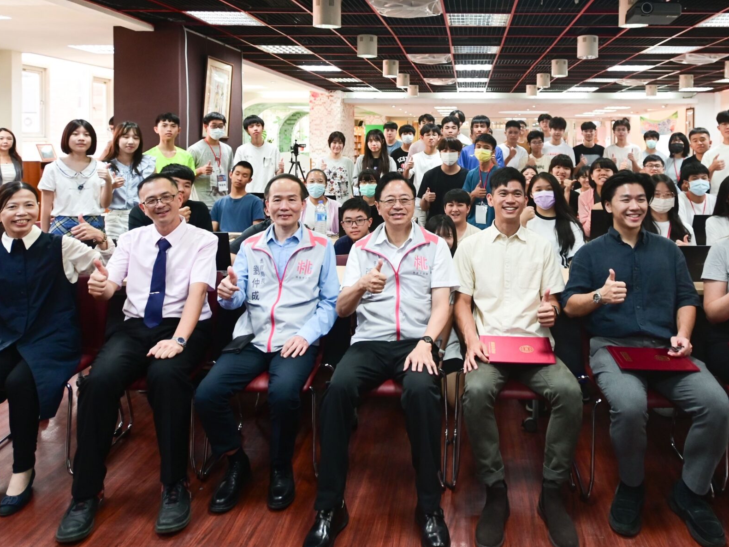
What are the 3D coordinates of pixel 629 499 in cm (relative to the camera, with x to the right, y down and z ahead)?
(107, 92, 239)

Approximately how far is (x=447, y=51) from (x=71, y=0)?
539cm

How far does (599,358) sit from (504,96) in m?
14.2

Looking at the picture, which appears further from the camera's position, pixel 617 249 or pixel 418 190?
pixel 418 190

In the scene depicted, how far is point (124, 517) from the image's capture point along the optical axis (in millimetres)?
2734

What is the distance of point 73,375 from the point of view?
9.77 ft

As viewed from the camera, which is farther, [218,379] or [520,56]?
[520,56]

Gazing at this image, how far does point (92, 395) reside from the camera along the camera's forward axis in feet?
8.79

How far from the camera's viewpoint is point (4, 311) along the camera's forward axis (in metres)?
2.95

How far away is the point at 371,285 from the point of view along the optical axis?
2675mm

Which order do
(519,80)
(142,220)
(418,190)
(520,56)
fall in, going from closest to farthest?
(142,220) → (418,190) → (520,56) → (519,80)

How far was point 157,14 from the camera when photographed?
747 cm

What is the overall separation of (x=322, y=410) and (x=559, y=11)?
20.1 ft

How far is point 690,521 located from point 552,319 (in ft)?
3.16

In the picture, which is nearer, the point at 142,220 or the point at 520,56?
the point at 142,220

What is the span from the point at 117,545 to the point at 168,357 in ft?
2.43

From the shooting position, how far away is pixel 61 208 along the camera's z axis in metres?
4.31

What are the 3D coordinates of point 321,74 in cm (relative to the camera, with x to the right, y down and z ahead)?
(-82, -405, 1292)

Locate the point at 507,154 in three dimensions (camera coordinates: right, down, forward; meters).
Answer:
(1.31, -1.09, 5.56)

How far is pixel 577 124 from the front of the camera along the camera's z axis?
2459cm

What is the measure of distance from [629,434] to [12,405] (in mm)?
2530

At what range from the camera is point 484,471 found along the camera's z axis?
2479 millimetres

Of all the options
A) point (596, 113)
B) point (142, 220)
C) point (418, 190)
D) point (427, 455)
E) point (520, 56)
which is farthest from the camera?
point (596, 113)
